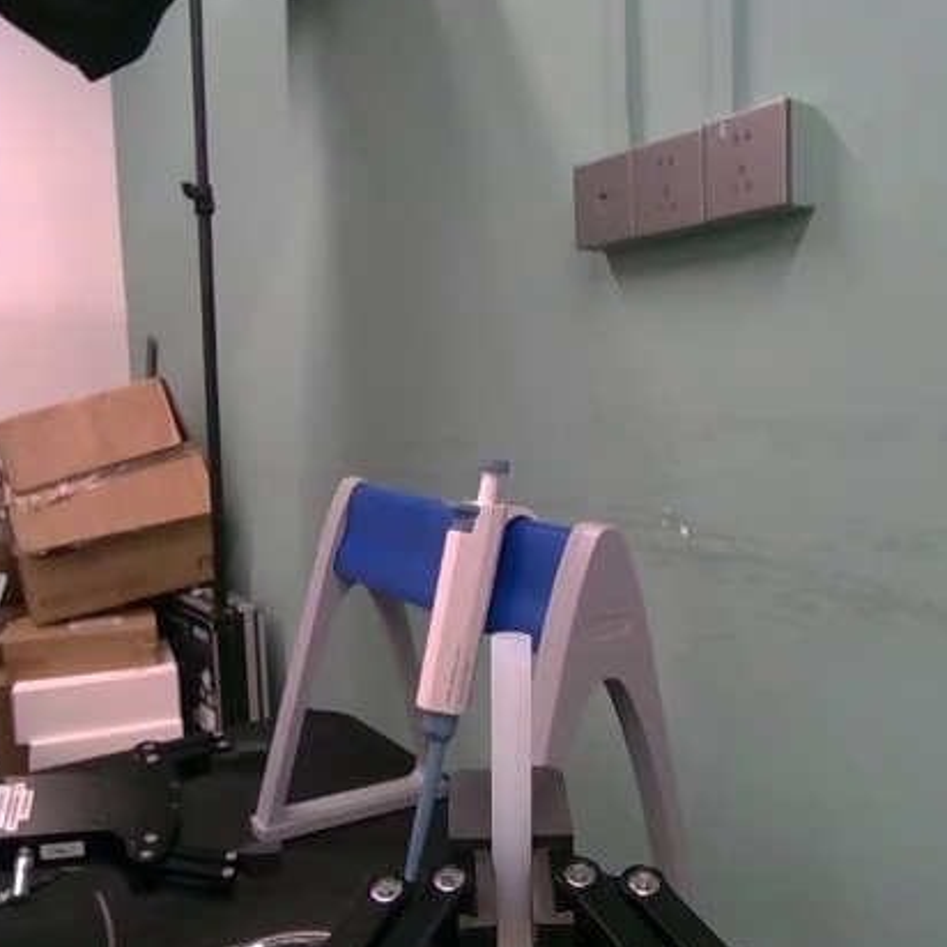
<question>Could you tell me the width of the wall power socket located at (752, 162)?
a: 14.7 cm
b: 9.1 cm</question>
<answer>b</answer>
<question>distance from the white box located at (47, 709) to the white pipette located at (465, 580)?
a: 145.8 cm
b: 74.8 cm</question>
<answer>a</answer>
